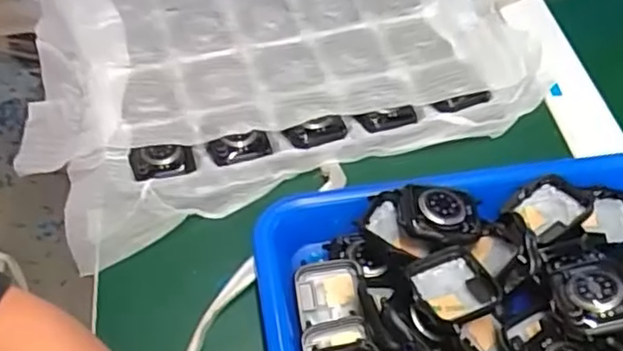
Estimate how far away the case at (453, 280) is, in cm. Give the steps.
Endpoints: (416, 301), (487, 272)
True size: about 3.8 cm
Size in the image = sqrt((487 - 416)^2 + (301 - 272)^2) = 77 px
Focal length: about 650 px
Depth = focal length * true size / size in the image = 650 * 3.8 / 77 = 32.1 cm
